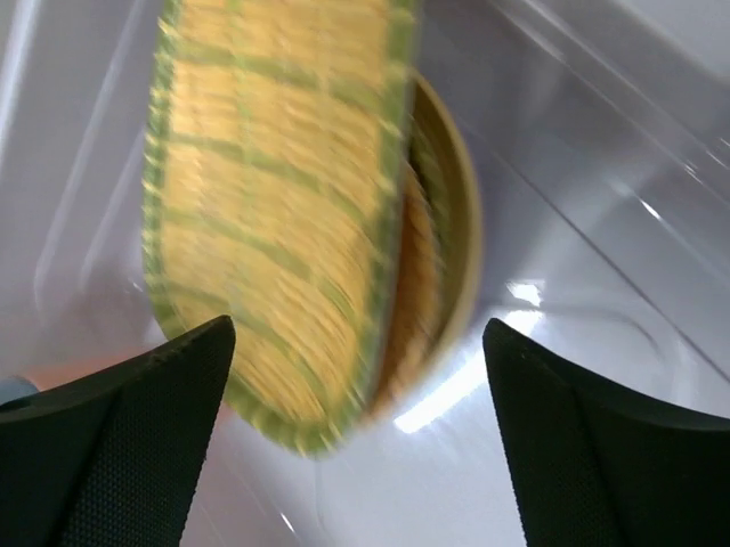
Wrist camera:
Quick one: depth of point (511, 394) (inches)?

4.7 in.

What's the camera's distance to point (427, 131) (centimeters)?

18.4 cm.

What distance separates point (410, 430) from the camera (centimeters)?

26.0 cm.

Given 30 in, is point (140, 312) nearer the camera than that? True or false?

True.

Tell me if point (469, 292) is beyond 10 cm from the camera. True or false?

True.

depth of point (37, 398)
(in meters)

0.082 m.

